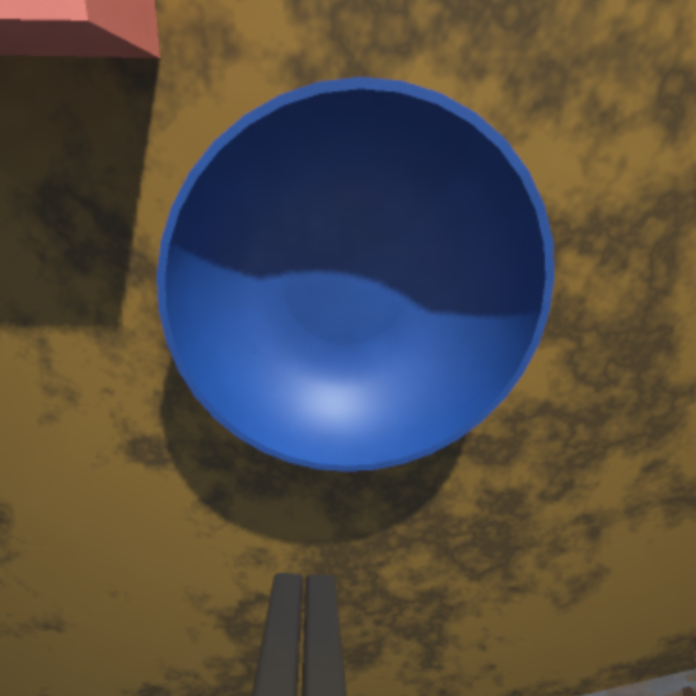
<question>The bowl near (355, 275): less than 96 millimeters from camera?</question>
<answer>No</answer>
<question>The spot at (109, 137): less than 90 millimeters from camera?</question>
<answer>No</answer>
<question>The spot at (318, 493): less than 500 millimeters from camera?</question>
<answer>Yes</answer>
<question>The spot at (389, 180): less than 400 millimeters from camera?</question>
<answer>Yes</answer>
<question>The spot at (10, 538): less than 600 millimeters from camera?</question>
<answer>Yes</answer>
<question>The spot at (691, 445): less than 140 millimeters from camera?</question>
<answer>No</answer>
